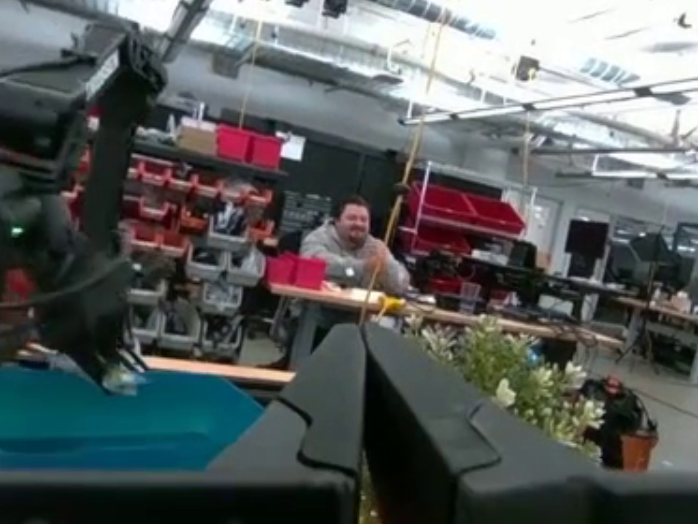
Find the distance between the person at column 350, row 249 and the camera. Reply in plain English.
The distance between the lens and the person at column 350, row 249 is 270.6 cm.

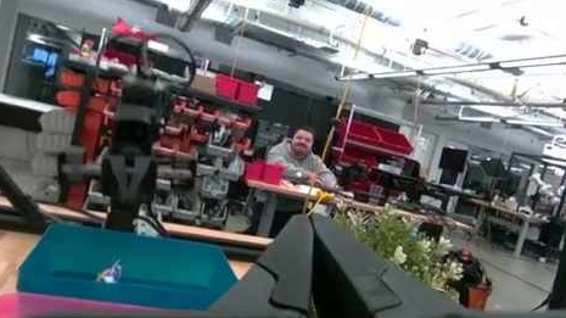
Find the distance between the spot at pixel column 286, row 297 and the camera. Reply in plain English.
The distance between the lens and the spot at pixel column 286, row 297 is 6.1 cm.

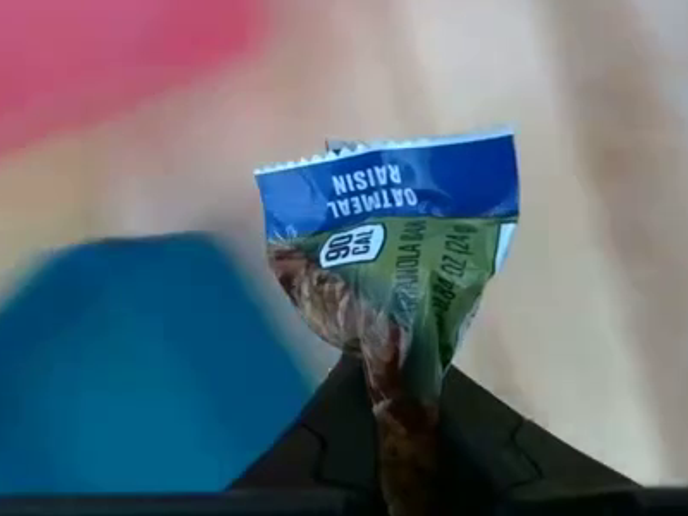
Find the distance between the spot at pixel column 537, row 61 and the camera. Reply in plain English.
The distance between the lens and the spot at pixel column 537, row 61 is 17.2 cm.

